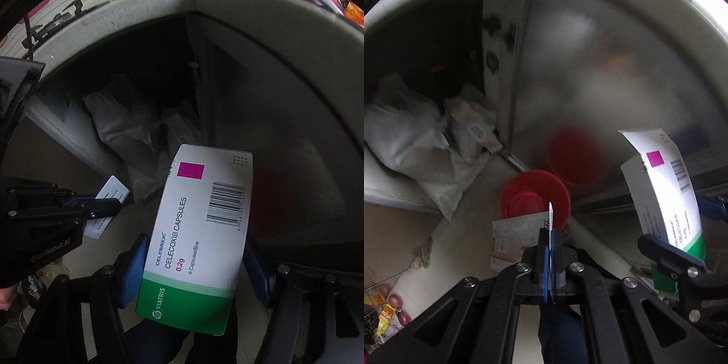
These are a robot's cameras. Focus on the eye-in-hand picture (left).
[INFO] true distance the medicine box near (x=203, y=232) to pixel (x=126, y=261) (millimetres): 48
[INFO] true distance pixel (x=127, y=267) to pixel (x=190, y=308) (millimetres): 42
[INFO] true distance pixel (x=204, y=214) to pixel (x=186, y=302) (millimetres): 55
[INFO] true distance pixel (x=159, y=236) to pixel (x=156, y=302) (millimetres): 42
[INFO] pixel (x=156, y=302) range from camera (millimetres): 81
[INFO] larger camera distance pixel (x=126, y=261) or pixel (x=204, y=214): pixel (x=204, y=214)
